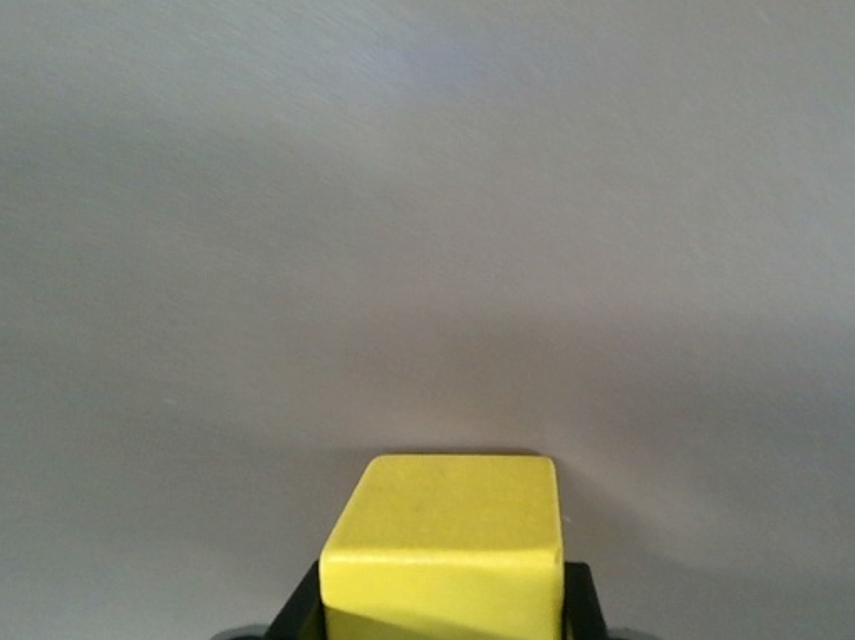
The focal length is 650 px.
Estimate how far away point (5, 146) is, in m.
0.163
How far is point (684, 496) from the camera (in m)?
0.176
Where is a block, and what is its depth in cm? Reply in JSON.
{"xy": [441, 620], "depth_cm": 13.3}
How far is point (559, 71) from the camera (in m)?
0.150
